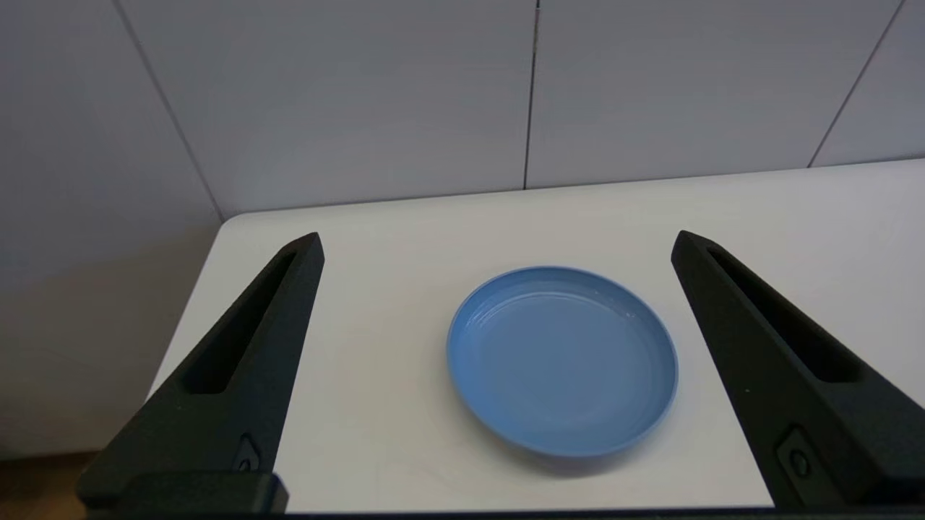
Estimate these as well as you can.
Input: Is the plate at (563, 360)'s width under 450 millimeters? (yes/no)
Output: yes
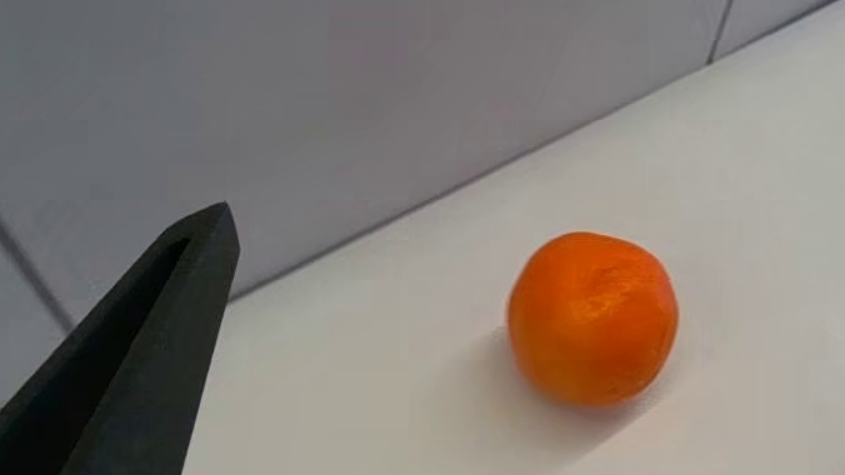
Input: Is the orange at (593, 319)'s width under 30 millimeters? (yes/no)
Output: no
